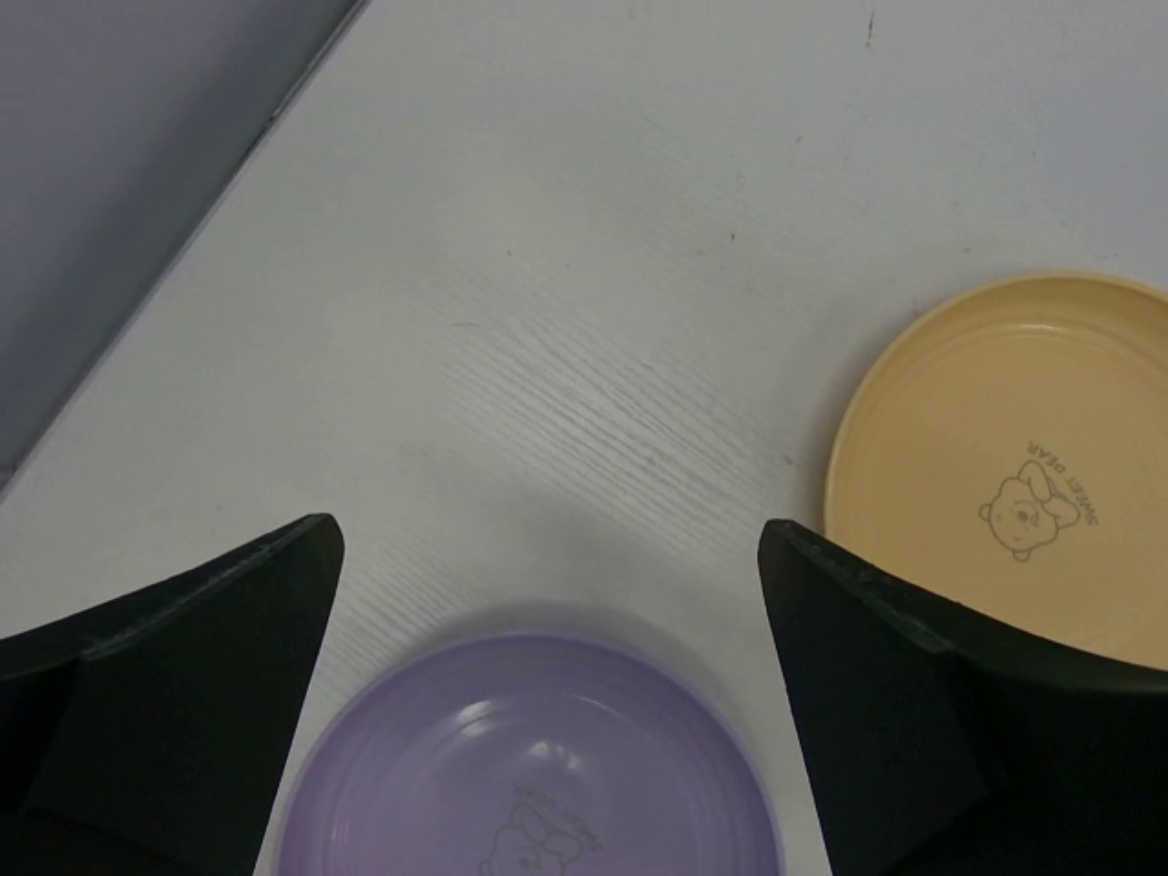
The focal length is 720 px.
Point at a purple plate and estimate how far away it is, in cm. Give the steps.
Pixel: (513, 752)
Edge pixels: (312, 754), (743, 754)
Apparent size = 743 - 312 = 431 px
True size: about 17.1 cm
Distance = focal length * true size / apparent size = 720 * 17.1 / 431 = 28.6 cm
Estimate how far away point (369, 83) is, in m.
0.315
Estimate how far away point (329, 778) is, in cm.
28.4
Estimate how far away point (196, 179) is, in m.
0.341
